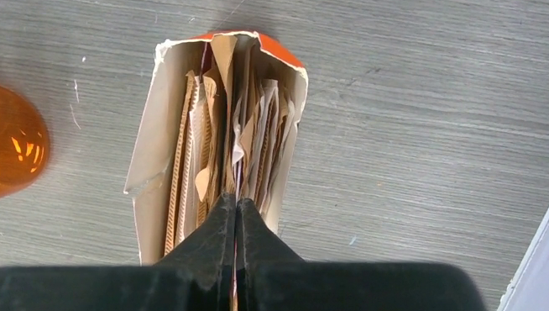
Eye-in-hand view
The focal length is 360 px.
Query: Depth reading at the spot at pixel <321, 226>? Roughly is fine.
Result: The depth is 31 cm.
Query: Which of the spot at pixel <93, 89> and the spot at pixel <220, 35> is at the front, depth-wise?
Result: Looks like the spot at pixel <220, 35>.
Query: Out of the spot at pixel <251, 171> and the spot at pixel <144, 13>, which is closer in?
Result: The spot at pixel <251, 171>, by the look of it.
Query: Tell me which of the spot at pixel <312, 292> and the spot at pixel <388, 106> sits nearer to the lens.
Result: Looks like the spot at pixel <312, 292>.
